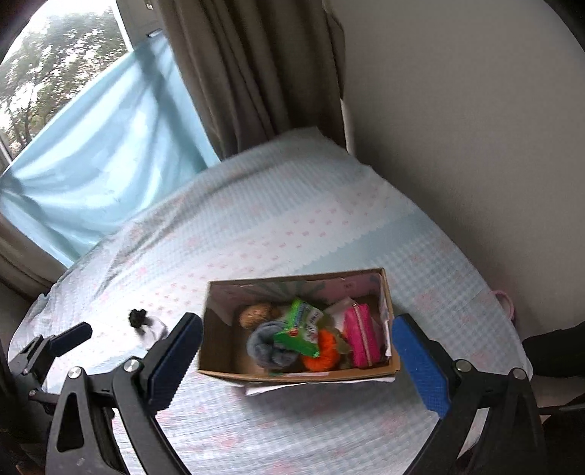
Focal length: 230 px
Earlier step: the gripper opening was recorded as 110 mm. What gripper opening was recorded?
110 mm
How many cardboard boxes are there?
There is one cardboard box.
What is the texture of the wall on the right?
Plain and smooth
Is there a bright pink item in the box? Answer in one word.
Yes
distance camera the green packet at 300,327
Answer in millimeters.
About 325 mm from the camera.
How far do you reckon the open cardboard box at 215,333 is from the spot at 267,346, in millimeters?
Roughly 105 mm.
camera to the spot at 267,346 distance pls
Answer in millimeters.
Maybe 327 mm.
